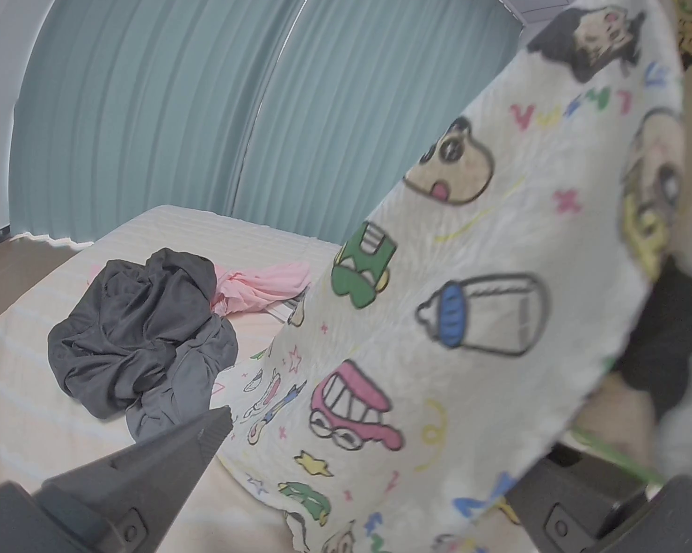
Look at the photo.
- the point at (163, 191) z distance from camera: 116 centimeters
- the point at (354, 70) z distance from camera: 121 centimeters
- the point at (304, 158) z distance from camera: 137 centimeters
